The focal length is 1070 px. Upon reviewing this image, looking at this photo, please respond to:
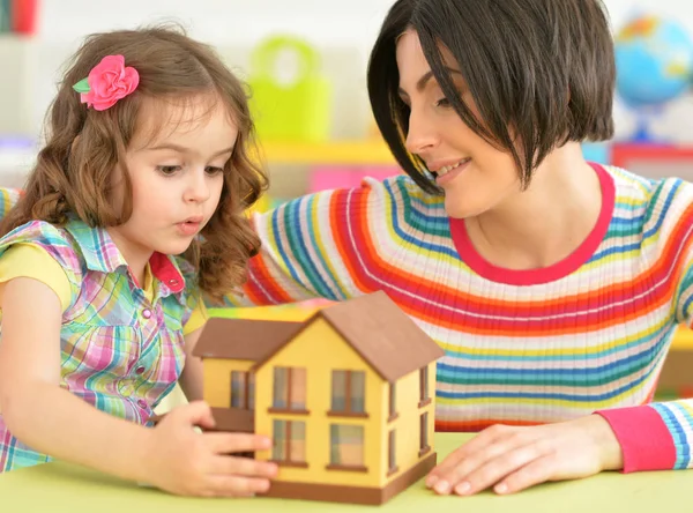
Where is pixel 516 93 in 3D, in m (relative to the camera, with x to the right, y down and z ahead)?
(0.20, -0.19, 1.24)

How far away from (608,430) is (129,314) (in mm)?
535

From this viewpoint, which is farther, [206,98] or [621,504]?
[206,98]

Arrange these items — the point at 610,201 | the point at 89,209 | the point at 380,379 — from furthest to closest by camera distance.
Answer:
the point at 610,201, the point at 89,209, the point at 380,379

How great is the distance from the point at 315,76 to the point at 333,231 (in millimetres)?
1646

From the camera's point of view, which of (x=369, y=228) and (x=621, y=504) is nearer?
(x=621, y=504)

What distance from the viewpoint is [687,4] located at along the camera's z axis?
3.30m

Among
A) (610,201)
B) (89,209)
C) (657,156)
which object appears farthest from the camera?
(657,156)

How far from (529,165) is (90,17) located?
7.99ft

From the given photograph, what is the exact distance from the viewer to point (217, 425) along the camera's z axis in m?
0.90

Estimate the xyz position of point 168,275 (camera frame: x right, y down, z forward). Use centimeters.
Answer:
(-21, 2, 127)

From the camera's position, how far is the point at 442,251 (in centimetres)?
144

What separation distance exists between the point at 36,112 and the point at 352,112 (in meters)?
1.00

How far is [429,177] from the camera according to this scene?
1474 millimetres

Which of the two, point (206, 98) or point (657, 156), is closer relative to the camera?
point (206, 98)

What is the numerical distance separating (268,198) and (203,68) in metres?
1.68

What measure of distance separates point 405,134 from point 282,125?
1.56 m

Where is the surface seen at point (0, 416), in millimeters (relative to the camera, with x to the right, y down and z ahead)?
(-389, 180, 1205)

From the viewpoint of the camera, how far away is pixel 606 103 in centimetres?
137

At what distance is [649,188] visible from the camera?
140 centimetres

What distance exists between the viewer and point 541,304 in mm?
1377

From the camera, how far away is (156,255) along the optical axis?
4.19 ft

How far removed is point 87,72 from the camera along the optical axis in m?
1.22
